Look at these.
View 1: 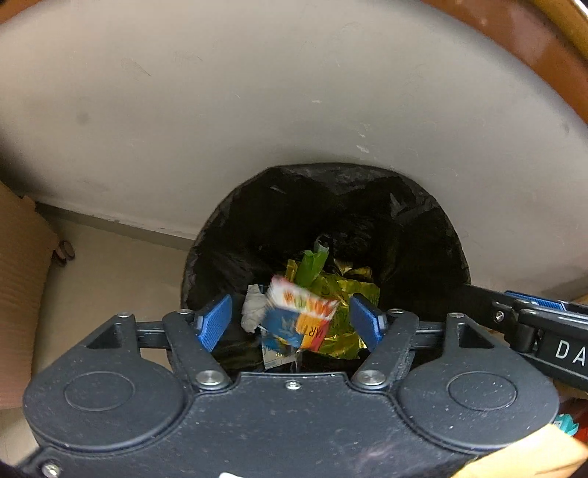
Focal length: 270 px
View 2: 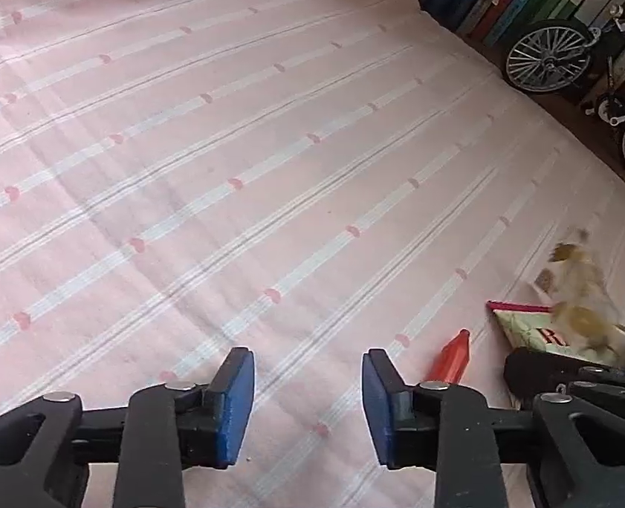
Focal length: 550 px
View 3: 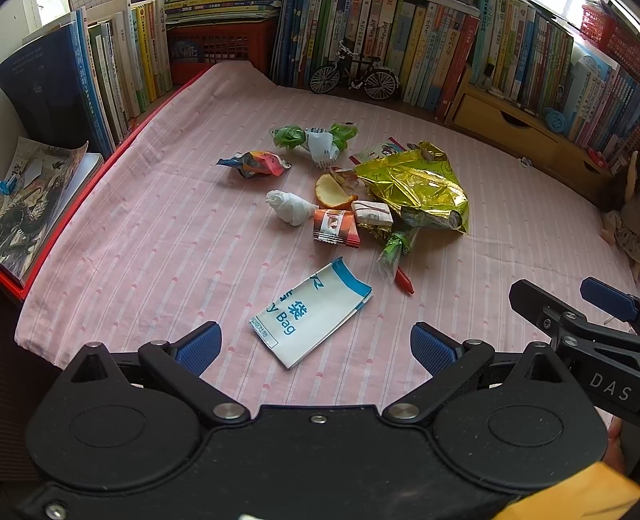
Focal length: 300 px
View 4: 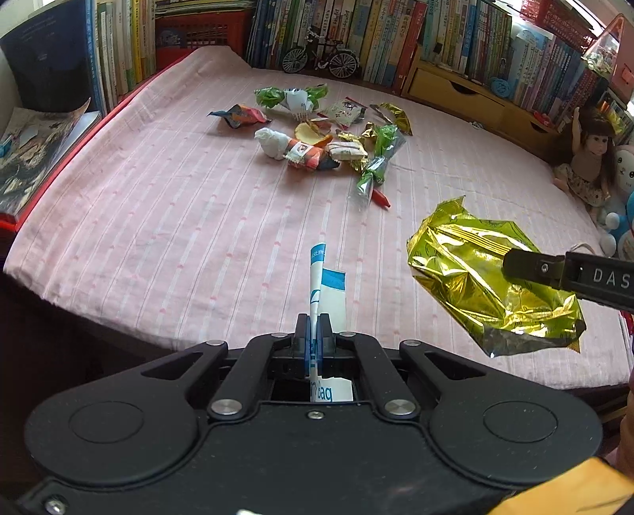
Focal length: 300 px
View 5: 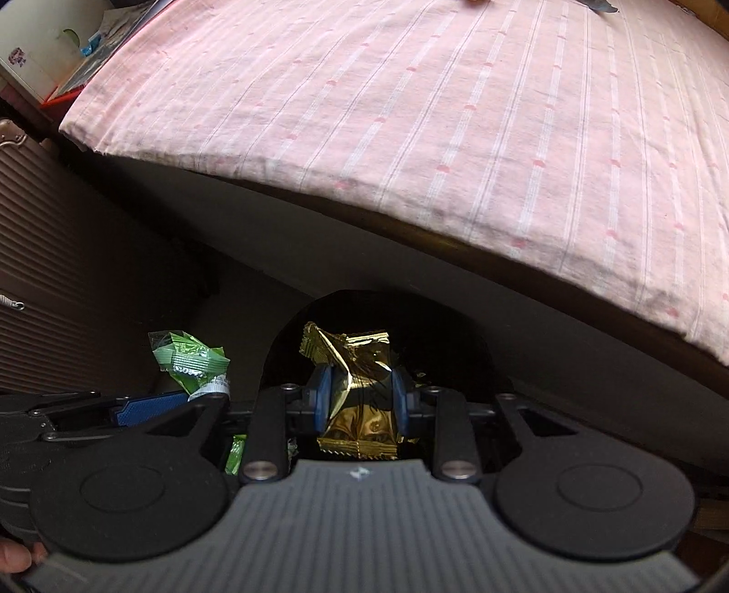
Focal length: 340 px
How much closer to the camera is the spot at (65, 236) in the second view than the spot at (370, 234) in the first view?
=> 6.2 inches
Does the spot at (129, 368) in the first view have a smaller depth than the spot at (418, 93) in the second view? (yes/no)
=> yes
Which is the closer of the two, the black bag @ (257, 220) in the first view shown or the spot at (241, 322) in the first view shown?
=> the black bag @ (257, 220) in the first view shown
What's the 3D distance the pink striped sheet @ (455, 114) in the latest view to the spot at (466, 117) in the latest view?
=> 0.2 inches
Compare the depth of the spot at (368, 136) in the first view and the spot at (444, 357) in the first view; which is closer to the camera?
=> the spot at (444, 357) in the first view
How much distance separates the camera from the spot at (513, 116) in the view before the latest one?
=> 21.5 inches
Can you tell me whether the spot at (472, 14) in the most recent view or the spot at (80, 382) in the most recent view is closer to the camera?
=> the spot at (472, 14) in the most recent view
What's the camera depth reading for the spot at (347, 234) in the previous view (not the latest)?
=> 12.8 inches
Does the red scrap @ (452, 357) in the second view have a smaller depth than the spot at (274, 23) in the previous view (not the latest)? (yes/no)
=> yes
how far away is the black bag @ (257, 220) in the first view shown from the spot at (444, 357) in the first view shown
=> 9.3 inches
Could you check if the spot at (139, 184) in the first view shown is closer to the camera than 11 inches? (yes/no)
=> no
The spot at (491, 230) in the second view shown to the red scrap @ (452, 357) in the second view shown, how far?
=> 3.2 inches
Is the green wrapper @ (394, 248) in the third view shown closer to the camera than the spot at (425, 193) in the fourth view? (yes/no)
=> yes
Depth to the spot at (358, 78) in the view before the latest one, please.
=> 23.8 inches
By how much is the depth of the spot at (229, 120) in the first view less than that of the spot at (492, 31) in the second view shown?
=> 4.7 inches
